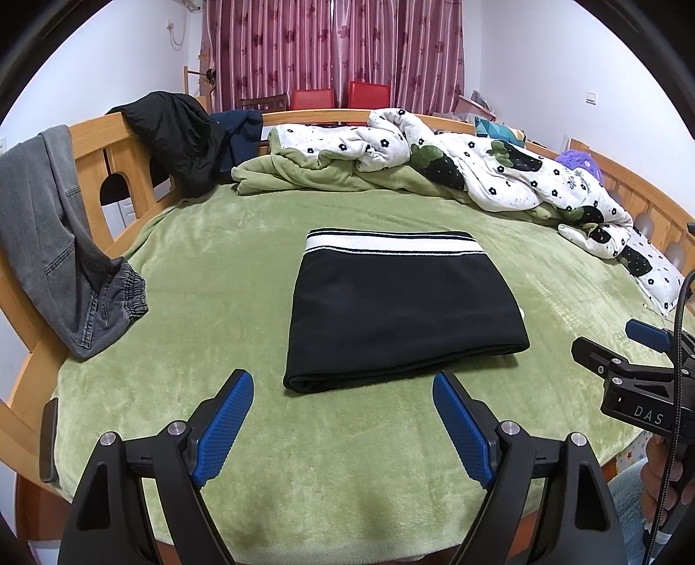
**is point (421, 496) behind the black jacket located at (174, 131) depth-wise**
no

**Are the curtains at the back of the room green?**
No, they are a pinkish red.

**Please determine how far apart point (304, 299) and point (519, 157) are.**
0.911 m

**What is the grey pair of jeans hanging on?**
It is hanging over the wooden rail on the left side of the bed.

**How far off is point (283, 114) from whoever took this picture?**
0.883 m

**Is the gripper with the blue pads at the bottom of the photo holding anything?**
No, its blue-padded jaws are open and empty.

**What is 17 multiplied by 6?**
It is 102.

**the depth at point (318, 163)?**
0.758 m

